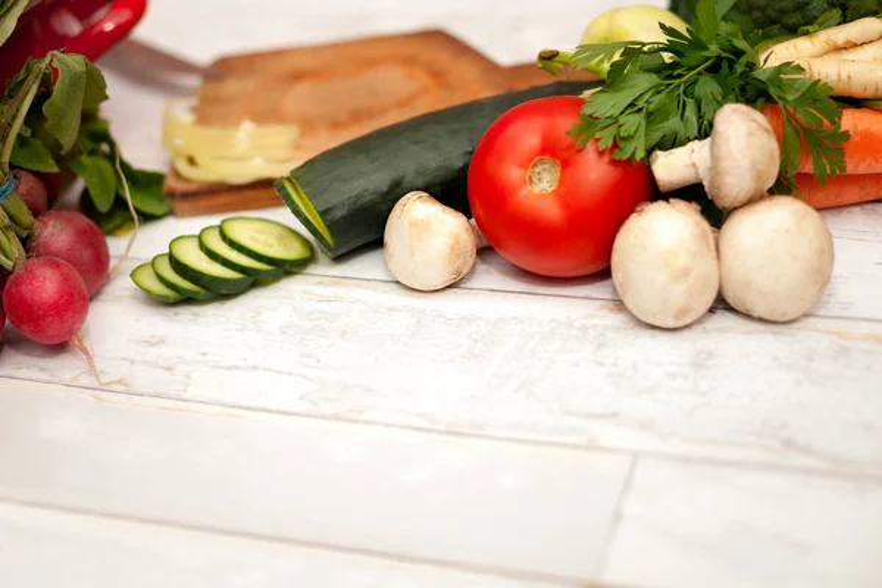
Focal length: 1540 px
The red radish located at <72, 244> sits sixty-six centimetres from the camera.
The green zucchini located at <397, 169> has a depth from the camera of sixty-nine centimetres.
The picture puts the cucumber slice located at <266, 241> at a depth of sixty-eight centimetres.
The actual distance between the red radish located at <72, 244> and the white mushroom located at <666, 263> is close to twenty-five centimetres.
Looking through the camera, the red tomato located at <551, 190> is about sixty-four centimetres away.
A straight line from the red tomato located at <551, 190> to the cucumber slice located at <266, 241> would be thirteen centimetres long.
The camera sees the spot at pixel <355, 105> at a depth of eighty centimetres.
From the viewpoint of this photo, the white mushroom located at <666, 263> is sixty-one centimetres away.
